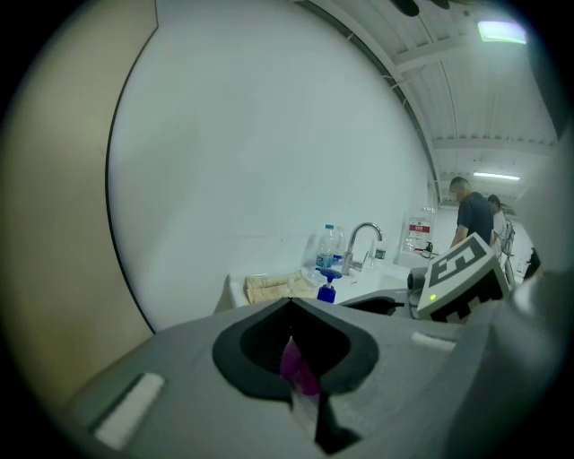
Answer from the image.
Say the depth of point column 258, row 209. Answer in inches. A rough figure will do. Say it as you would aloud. Sixteen inches.
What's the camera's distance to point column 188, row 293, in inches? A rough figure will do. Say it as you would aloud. Thirteen inches.
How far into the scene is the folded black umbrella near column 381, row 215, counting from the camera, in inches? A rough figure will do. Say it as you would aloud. Not visible.
